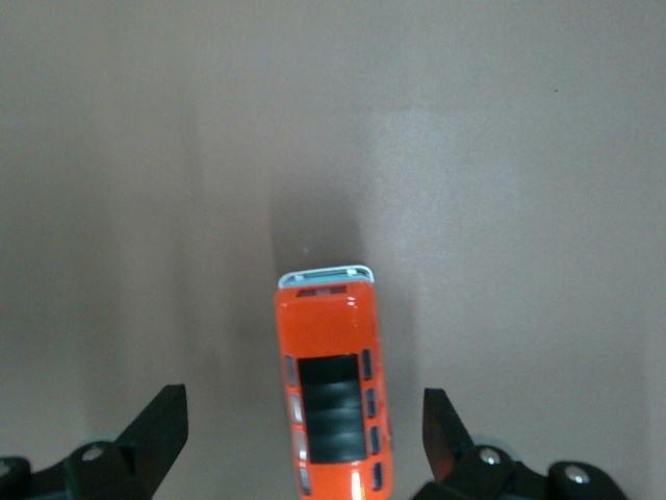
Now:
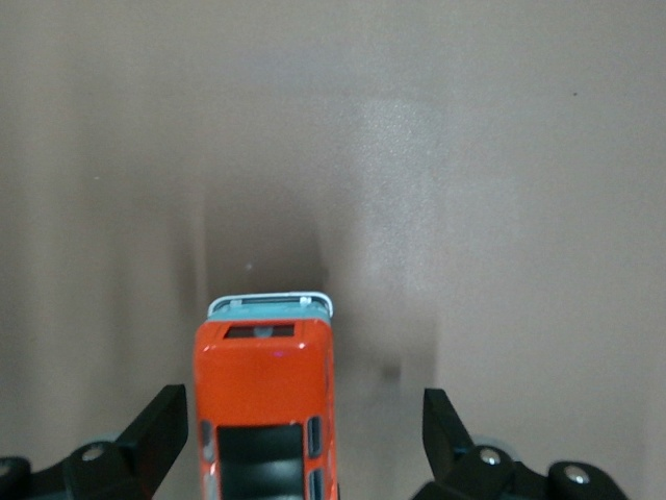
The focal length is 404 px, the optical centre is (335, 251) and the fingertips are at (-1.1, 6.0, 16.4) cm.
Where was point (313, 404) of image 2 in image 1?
[364, 340]
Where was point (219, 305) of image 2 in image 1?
[286, 280]
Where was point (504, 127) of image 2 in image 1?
[499, 123]
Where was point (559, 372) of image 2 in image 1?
[564, 319]
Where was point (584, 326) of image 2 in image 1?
[583, 279]
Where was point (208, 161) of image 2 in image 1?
[268, 171]
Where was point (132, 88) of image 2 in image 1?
[205, 121]
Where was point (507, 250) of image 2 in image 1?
[510, 221]
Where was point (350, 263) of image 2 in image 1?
[383, 241]
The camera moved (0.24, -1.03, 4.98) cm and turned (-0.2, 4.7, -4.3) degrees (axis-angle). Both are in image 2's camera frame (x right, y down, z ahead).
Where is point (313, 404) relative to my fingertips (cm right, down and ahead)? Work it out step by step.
In image 1: (364, 340)
Lens distortion: small
With the camera's turn undone = (364, 340) rotated by (0.2, -4.7, 4.3) degrees = (324, 339)
Parallax in y = 339 - 404 = -65 px
Pixels from centre = 339 - 251 = 88 px
Depth = (focal length * move down - pixels from centre * move ahead) / parallax = (404 * (-1.03) - 88 * 4.98) / (-65) = (-416.12 - 438.24) / (-65) = -854.36 / (-65) = 13.1 cm
Right of the camera = (x - centre x) * depth / focal length = (313 - 335) * 13.1 / 404 = -0.7 cm
Down from the camera = (y - centre y) * depth / focal length = (404 - 251) * 13.1 / 404 = 5.0 cm
Offset = (right, down, depth) - fingertips = (-0.7, 5.0, 13.1) - (-1.1, 6.0, 16.4) = (0.4, -1.0, -3.3) cm
Between the fingers? maybe
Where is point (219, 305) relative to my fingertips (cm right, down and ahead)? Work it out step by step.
In image 1: (286, 280)
Lens distortion: small
With the camera's turn undone = (286, 280) rotated by (0.2, -4.7, 4.3) degrees = (250, 274)
Parallax in x = 250 - 219 = 31 px
Pixels from centre = 250 - 335 = -85 px
Depth = (focal length * move right - pixels from centre * move ahead) / parallax = (404 * 0.24 - (-85) * 4.98) / 31 = (96.96 - (-423.3)) / 31 = 520.26 / 31 = 16.8 cm
Right of the camera = (x - centre x) * depth / focal length = (219 - 335) * 16.8 / 404 = -4.8 cm
Down from the camera = (y - centre y) * depth / focal length = (305 - 251) * 16.8 / 404 = 2.2 cm
Offset = (right, down, depth) - fingertips = (-4.8, 2.2, 16.8) - (-1.1, 6.0, 16.4) = (-3.7, -3.8, 0.4) cm
Between the fingers? no
